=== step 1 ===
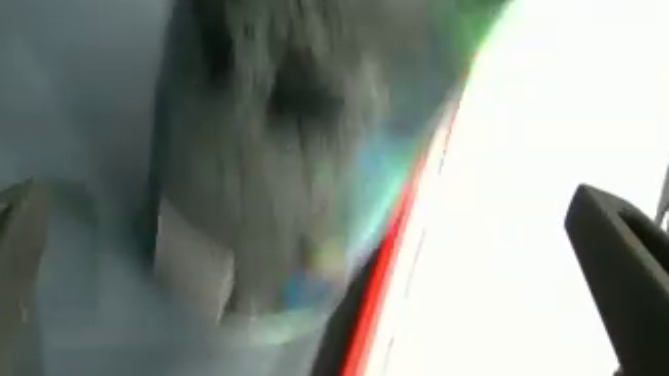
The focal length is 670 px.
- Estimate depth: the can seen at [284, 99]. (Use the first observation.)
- 4.6 inches, roughly.
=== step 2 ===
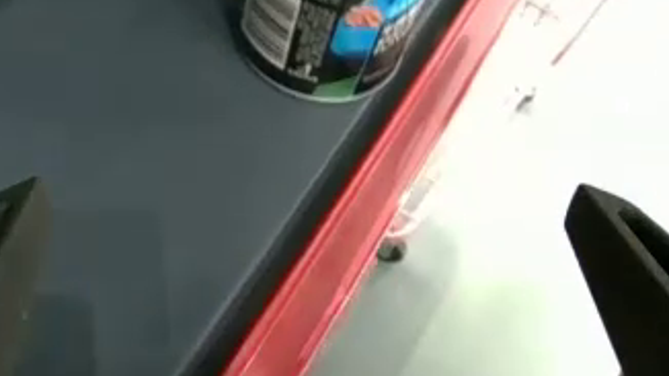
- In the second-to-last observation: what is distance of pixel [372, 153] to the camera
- Roughly 5.1 inches from the viewpoint.
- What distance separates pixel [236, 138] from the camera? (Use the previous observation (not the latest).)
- Its depth is about 4.9 inches.
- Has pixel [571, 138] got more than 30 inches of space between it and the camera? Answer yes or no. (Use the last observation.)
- yes
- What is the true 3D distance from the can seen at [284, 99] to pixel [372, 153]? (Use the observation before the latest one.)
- Somewhere around 0.9 inches.
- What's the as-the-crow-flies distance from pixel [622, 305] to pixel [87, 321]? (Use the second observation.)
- It's about 5.7 inches.
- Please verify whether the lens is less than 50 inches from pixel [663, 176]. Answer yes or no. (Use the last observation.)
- no
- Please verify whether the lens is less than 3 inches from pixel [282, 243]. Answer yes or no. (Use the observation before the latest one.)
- no
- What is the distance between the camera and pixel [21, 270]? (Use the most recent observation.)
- About 4.1 inches.
